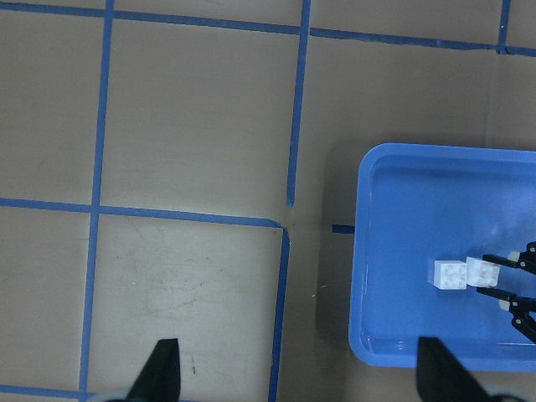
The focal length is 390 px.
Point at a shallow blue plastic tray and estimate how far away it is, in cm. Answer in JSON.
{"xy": [434, 203], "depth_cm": 48.8}
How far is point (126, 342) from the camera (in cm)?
49.4
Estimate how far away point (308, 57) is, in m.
0.482
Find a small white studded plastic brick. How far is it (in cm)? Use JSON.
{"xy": [482, 272], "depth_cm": 46.6}
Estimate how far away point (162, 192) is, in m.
0.487
